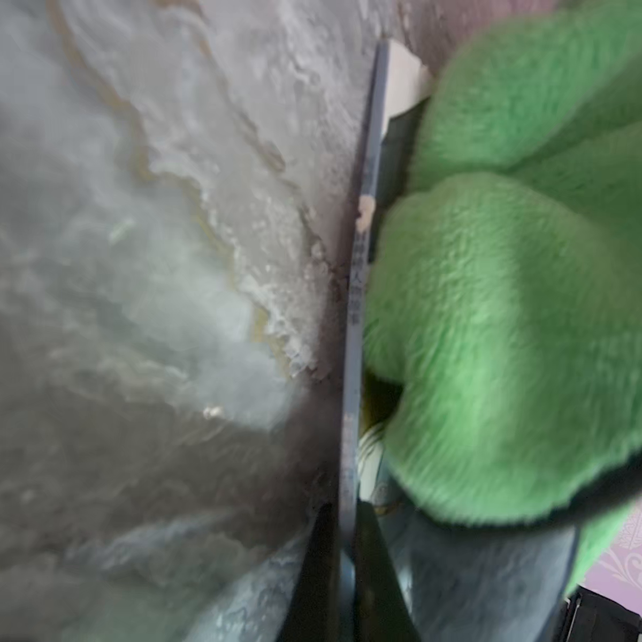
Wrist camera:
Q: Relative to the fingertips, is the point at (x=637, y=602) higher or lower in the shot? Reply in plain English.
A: The point at (x=637, y=602) is lower in the shot.
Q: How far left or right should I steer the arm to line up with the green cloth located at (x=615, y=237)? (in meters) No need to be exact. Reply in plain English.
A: Lining my fingers up with the green cloth located at (x=615, y=237) takes a sideways move of 0.05m right.
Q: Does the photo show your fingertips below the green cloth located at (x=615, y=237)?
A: Yes.
